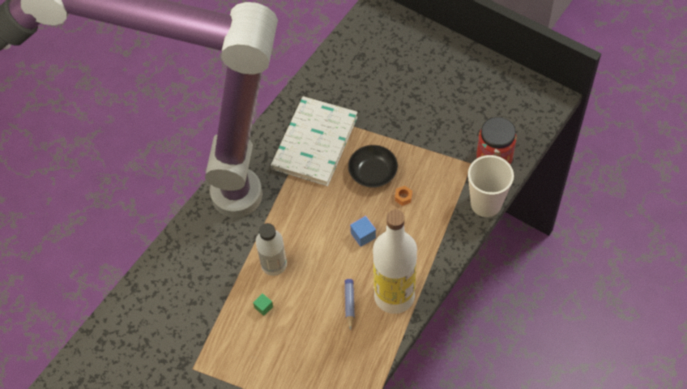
**For this image, determine the depth of pixel (190, 242). I need it in m.**
2.14

**The bottle seen at (270, 250) — depth, in m?**
2.01

**the depth at the cup seen at (490, 181), in m?**
2.14

**Compute the depth of pixel (330, 360) in camera coordinates. I need it in m.**
2.00

**How much distance separates the camera from the marker seen at (349, 301), in m?**
2.04

**Please determine whether pixel (277, 289) is closer to the camera than pixel (83, 14). Write 1 for yes and 0 for no.**
0

**need distance the nut seen at (403, 190) to the cup seen at (490, 181)
I need it in m.**
0.17

**Work out how far the marker seen at (349, 301) is from the bottle seen at (270, 250). I need it in m.**
0.18

